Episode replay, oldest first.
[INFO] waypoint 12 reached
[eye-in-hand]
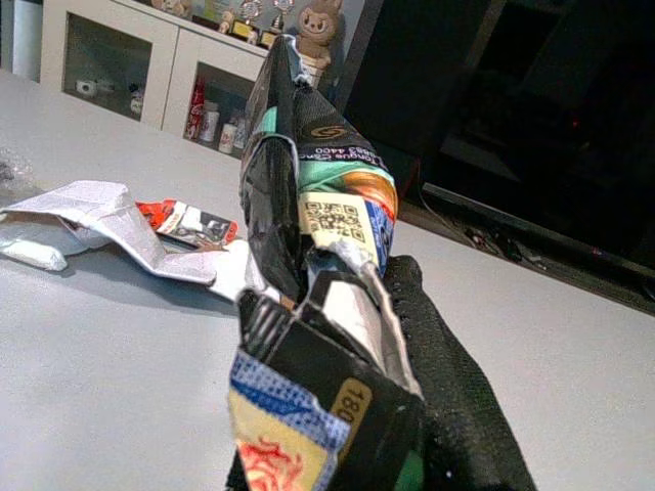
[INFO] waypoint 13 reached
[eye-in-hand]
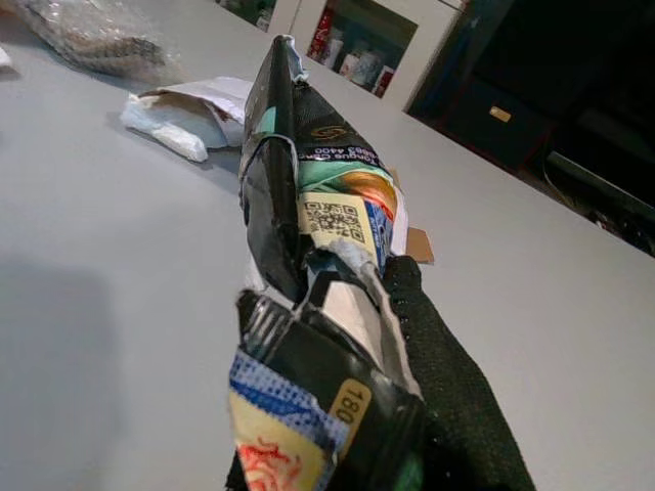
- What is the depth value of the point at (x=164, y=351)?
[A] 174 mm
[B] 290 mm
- A
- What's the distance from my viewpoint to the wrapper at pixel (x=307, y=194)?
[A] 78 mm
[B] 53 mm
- A
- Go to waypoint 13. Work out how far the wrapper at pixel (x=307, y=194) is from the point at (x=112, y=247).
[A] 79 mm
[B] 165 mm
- B
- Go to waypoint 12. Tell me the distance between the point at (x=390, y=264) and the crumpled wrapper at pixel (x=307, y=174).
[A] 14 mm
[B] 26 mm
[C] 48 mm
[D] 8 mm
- B
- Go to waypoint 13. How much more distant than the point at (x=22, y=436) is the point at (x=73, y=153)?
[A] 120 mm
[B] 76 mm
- A
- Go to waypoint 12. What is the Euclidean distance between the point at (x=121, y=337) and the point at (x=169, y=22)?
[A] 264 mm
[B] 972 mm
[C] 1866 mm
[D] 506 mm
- B
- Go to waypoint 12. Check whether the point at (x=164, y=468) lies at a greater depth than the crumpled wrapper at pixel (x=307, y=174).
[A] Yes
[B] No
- A
